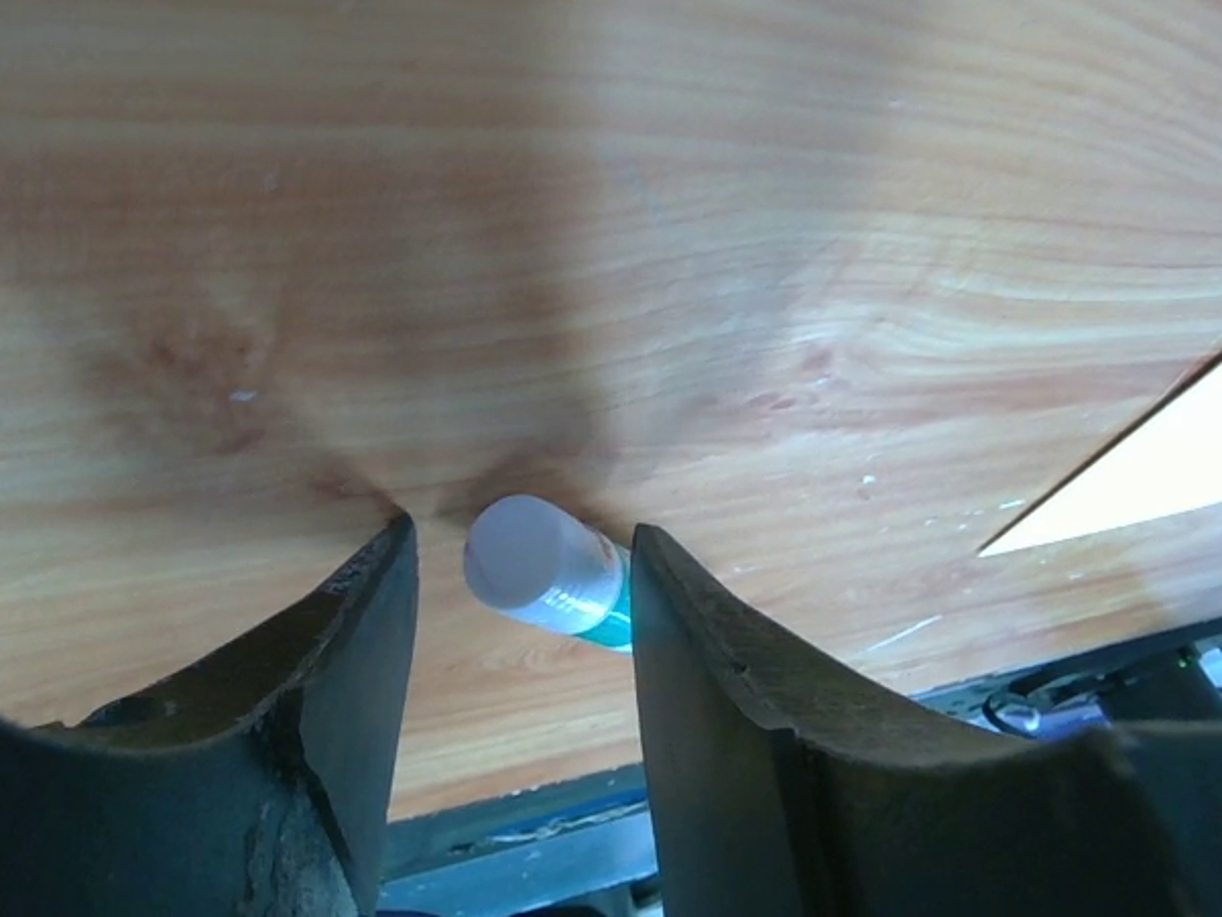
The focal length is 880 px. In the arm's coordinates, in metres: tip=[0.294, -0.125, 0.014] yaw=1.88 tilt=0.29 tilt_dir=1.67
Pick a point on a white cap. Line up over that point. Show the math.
White cap: at (547, 566)
Spot straight below the gripper: (521, 539)
Offset right in the picture ≈ 0.003 m
Offset up in the picture ≈ 0.002 m
Picture right, in the arm's axes = (cos(yaw), sin(yaw)) = (cos(1.88), sin(1.88)) = (-0.304, 0.953)
Picture up, in the arm's axes = (-sin(yaw), cos(yaw)) = (-0.953, -0.304)
Move = offset right × picture right + offset up × picture up = 0.003 × (-0.304, 0.953) + 0.002 × (-0.953, -0.304) = (-0.003, 0.002) m
Target = tip + move = (0.294, -0.125) + (-0.003, 0.002) = (0.291, -0.123) m
Distance to move = √((-0.003)² + 0.002²) = 0.004 m
Lined up before moving (within 0.02 m)? 0.004 < 0.02, so yes
